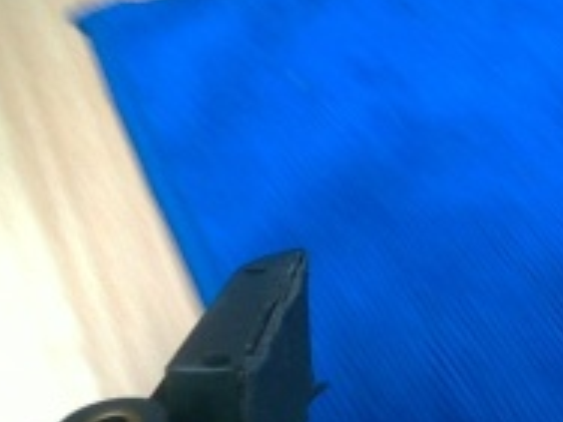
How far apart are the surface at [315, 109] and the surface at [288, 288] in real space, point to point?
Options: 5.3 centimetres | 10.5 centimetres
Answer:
10.5 centimetres
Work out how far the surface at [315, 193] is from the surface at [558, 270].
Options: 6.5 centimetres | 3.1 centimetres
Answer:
6.5 centimetres
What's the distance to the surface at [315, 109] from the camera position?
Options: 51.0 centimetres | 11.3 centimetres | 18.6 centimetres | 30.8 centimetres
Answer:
18.6 centimetres
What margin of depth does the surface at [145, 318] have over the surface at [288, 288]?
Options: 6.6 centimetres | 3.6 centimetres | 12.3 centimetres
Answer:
6.6 centimetres
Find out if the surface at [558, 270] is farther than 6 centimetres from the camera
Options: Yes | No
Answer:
Yes
